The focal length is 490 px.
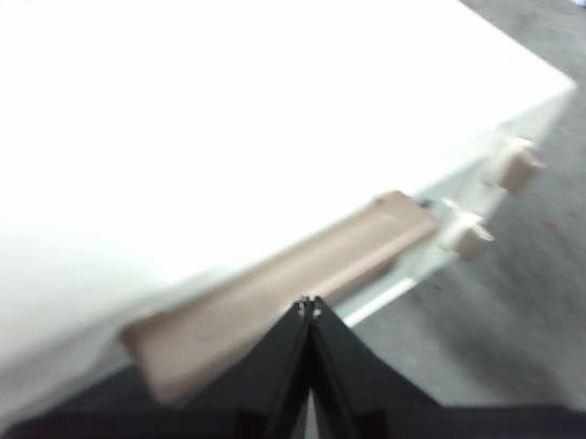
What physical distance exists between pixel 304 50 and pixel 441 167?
99 mm

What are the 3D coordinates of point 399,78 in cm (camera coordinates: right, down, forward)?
(5.9, -7.8, 26.9)

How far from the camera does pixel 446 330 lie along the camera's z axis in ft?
1.35

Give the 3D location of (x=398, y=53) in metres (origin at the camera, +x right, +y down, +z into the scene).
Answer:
(0.061, -0.097, 0.285)

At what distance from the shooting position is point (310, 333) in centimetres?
10.9

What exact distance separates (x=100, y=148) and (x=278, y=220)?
8.1 centimetres

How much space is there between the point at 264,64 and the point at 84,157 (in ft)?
0.35

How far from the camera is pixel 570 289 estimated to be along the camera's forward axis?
45.7cm

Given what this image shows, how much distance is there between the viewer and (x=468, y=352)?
15.76 inches

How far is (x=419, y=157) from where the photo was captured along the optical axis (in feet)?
0.76

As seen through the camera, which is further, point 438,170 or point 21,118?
point 438,170

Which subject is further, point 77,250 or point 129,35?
point 129,35

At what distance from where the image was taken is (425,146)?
0.24 m

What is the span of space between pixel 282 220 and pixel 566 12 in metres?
0.87

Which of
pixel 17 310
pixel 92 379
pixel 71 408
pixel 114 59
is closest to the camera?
pixel 17 310

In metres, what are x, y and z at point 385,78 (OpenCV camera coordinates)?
(0.050, -0.077, 0.267)

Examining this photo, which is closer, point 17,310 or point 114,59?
point 17,310

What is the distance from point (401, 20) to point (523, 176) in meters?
0.12

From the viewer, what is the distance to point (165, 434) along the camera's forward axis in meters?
0.06

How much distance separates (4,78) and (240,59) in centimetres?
11.0

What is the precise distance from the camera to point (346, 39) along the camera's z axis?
0.939 feet

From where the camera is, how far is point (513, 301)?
43.8 centimetres

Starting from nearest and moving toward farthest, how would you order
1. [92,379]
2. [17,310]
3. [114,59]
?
[17,310], [92,379], [114,59]
